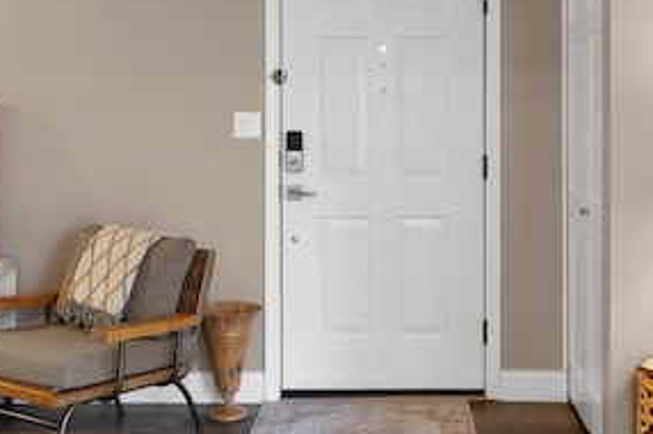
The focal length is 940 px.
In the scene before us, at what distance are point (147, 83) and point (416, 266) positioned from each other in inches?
57.3

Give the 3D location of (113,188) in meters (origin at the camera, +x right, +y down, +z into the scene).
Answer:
(-0.95, -0.13, 4.28)

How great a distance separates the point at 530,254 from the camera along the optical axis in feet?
13.8

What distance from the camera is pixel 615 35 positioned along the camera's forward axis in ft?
10.2

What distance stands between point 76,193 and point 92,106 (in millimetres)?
392

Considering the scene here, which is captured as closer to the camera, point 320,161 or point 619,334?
point 619,334

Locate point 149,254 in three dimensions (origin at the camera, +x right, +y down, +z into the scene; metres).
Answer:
(-0.70, 0.14, 3.82)

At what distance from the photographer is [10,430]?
13.3 feet

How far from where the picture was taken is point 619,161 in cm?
315

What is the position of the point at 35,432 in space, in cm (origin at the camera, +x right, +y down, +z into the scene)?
(-117, 86, 401)

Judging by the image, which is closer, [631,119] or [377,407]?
[631,119]

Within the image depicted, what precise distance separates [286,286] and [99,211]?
0.90m

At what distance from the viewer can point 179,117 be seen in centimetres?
423

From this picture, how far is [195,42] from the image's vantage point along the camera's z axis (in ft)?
13.7

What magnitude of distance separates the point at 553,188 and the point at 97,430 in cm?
218

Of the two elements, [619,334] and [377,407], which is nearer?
[619,334]

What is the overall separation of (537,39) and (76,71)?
6.76 ft

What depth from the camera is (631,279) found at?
10.5 ft

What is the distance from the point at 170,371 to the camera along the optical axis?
12.4 ft

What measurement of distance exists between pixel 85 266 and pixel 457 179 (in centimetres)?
163

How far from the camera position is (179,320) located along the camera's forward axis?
3.68 meters
